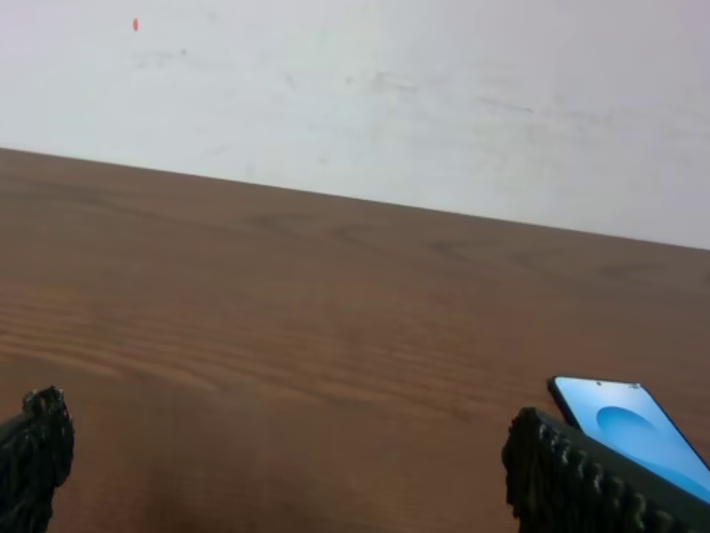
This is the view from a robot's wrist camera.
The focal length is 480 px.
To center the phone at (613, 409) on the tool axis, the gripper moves 23 cm to the right and 17 cm down.
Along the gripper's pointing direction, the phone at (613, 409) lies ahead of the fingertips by 19 cm.
